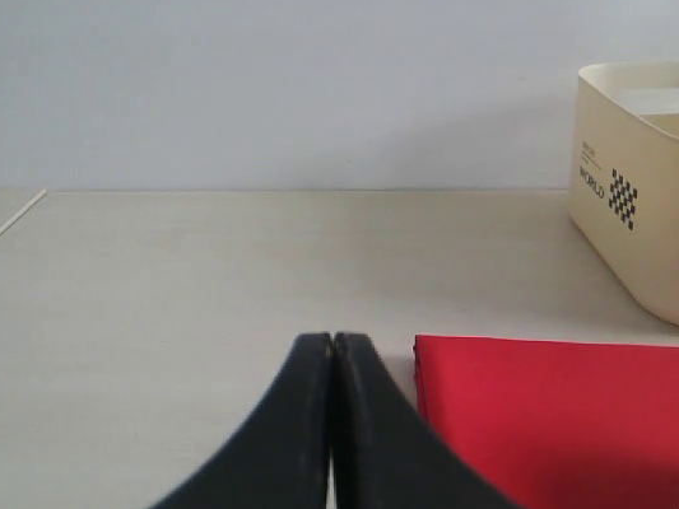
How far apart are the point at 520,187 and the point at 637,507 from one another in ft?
1.382

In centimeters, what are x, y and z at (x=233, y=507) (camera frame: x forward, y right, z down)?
(6.6, -1.1, 2.5)

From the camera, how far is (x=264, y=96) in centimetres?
65.3

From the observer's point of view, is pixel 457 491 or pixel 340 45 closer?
pixel 457 491

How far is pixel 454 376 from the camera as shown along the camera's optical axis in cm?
40.2

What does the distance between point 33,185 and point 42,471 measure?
0.443m

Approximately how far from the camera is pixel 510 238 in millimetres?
591

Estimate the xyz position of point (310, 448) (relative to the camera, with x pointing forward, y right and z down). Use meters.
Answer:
(0.080, -0.004, 0.024)

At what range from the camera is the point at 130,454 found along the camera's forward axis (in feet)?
1.241

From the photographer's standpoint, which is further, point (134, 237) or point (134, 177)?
point (134, 177)

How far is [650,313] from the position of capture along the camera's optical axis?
1.590 ft

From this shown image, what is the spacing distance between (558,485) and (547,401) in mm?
62

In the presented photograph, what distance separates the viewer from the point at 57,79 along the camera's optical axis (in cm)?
65.3

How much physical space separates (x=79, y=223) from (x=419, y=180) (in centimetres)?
36.3

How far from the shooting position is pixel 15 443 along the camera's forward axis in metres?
0.388

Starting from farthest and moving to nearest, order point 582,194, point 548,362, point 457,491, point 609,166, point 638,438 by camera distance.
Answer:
point 582,194 > point 609,166 > point 548,362 > point 638,438 > point 457,491

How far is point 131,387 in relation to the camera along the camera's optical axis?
42.6 cm

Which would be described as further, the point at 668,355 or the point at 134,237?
the point at 134,237

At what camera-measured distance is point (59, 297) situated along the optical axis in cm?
52.0

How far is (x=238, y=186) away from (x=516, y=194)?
1.008ft

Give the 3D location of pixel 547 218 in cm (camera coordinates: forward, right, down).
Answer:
(62.5, 20.6, -3.6)

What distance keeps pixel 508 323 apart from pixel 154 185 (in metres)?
0.431

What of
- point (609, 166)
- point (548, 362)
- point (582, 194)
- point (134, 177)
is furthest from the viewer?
point (134, 177)
